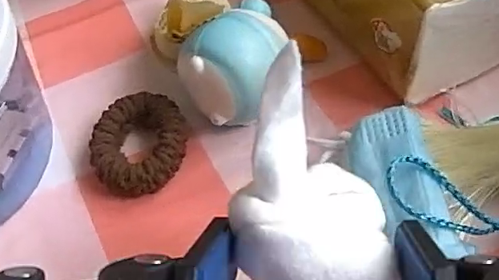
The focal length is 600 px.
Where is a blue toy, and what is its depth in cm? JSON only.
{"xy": [228, 54], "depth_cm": 22.9}
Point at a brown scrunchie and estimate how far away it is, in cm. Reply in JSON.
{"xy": [144, 111], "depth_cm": 25.0}
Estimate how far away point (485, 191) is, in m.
0.228
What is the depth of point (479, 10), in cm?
24.6
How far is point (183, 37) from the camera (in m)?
0.254
